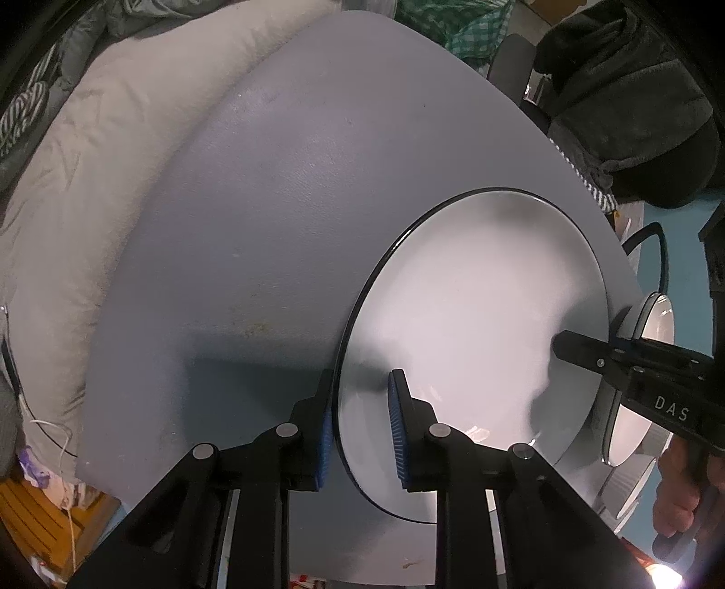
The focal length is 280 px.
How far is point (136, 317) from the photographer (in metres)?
0.104

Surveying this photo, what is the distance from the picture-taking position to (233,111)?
104 mm

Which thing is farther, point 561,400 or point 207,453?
point 561,400

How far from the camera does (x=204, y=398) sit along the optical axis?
11.5 cm

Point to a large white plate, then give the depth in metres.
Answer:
(476, 317), 0.129 metres

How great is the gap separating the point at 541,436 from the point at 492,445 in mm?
37

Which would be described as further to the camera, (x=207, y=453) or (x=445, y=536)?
(x=207, y=453)

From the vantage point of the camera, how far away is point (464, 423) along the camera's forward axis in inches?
5.26

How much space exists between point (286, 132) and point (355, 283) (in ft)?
0.267

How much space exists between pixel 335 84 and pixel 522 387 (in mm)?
199

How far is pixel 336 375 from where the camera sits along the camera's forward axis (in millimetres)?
109

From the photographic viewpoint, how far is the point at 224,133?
0.343 feet

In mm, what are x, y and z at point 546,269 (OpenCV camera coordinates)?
(104, -21, 129)

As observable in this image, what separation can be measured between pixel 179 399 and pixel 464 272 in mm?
151

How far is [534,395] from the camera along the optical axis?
0.141 metres

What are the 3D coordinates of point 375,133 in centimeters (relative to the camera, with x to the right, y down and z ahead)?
(0.8, -8.6, 11.9)

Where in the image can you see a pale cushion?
[113,181]

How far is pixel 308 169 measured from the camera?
0.115 metres

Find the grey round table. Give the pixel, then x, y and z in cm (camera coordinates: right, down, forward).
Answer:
[271, 204], at (-3.9, -4.6, 11.4)

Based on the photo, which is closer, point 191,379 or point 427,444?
point 427,444
